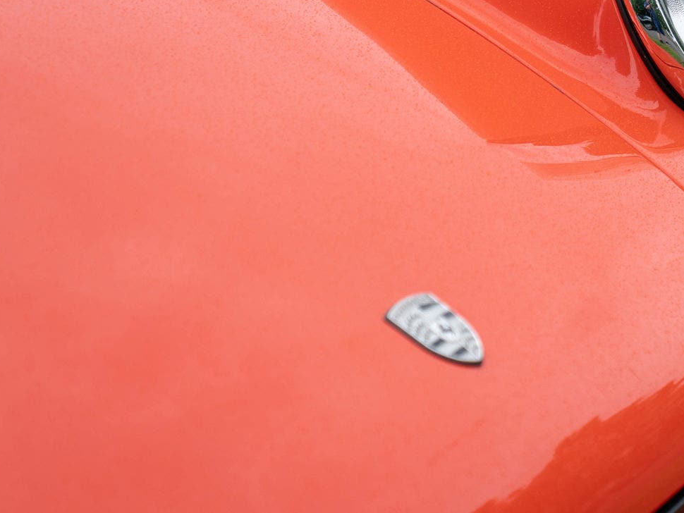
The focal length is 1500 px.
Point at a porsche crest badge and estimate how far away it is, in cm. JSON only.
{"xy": [437, 328], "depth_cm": 90.5}
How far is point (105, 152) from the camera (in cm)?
94.1
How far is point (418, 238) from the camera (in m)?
0.943
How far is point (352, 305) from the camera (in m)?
0.904
